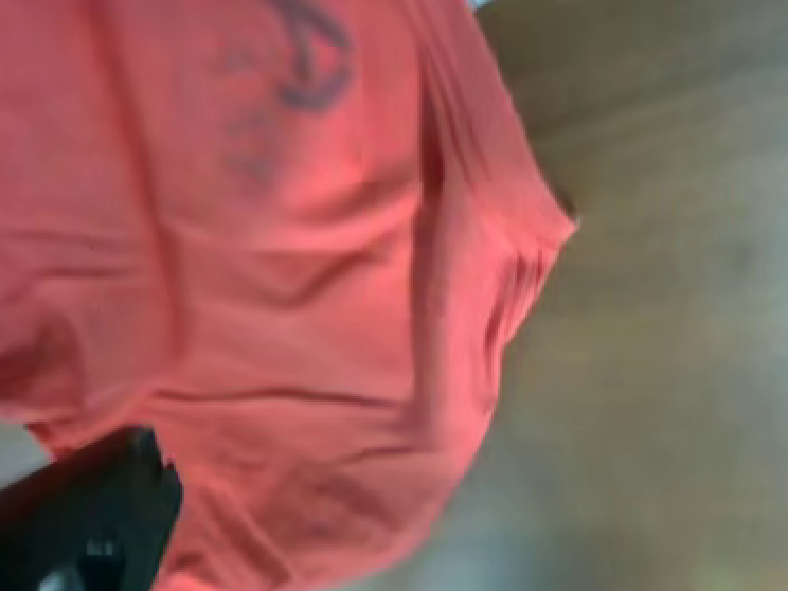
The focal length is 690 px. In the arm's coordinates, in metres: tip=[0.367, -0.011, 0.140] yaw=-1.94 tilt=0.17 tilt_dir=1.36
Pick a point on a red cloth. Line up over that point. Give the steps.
Red cloth: at (193, 221)
Spot straight below the gripper: (570, 190)
Gap right in the picture ≈ -0.146 m
Gap up in the picture ≈ -0.022 m
Picture right, in the arm's axes = (cos(yaw), sin(yaw)) = (cos(-1.94), sin(-1.94)) = (-0.361, -0.933)
Picture up, in the arm's axes = (-sin(yaw), cos(yaw)) = (0.933, -0.361)
Move = gap right × picture right + gap up × picture up = -0.146 × (-0.361, -0.933) + (-0.022) × (0.933, -0.361) = (0.032, 0.144) m
New position = tip + move = (0.367, -0.011) + (0.032, 0.144) = (0.399, 0.133) m
Distance to move = √(0.032² + 0.144²) = 0.148 m
Lined up before the move (within 0.02 m)? 0.148 ≥ 0.02, so no
